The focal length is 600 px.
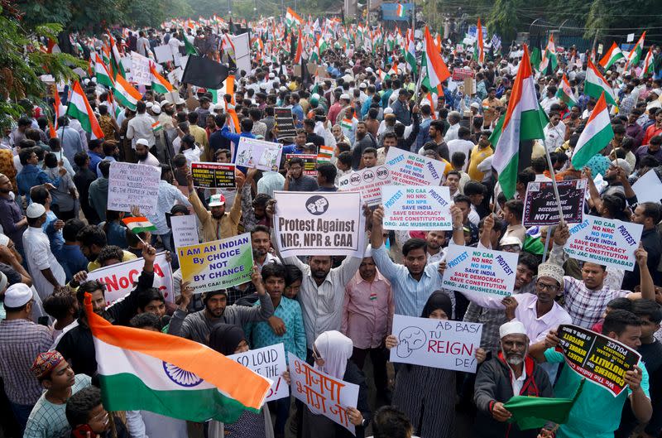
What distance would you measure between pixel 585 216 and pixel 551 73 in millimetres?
17041

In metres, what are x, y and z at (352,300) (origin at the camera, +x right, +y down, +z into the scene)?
(0.20, 0.76, 5.57)

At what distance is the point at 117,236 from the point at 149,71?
29.5ft

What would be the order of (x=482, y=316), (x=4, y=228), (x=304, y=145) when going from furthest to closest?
(x=304, y=145), (x=4, y=228), (x=482, y=316)

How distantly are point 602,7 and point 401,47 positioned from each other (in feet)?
38.4

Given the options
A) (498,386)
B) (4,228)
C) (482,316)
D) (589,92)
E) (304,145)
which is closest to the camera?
(498,386)

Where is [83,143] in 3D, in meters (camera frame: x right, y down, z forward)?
(-4.85, -1.47, 11.70)

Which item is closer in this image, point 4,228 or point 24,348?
point 24,348

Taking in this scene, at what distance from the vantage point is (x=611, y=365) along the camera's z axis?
3865 mm

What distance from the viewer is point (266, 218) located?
23.6 feet

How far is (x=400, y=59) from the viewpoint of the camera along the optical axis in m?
26.0

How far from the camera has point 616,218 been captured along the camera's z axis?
7016 millimetres

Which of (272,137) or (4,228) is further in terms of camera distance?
(272,137)

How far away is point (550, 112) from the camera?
42.6 feet

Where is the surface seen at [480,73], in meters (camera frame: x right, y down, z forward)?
(4.85, -4.73, 19.41)

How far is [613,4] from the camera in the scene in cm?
3266

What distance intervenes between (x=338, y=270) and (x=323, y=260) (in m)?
0.16

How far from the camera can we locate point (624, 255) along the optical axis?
543cm

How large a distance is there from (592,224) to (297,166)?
3.77 metres

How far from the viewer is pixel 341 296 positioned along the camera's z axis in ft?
17.9

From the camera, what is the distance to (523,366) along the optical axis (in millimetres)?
4297

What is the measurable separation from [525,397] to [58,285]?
16.0 feet

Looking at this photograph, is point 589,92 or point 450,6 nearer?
point 589,92
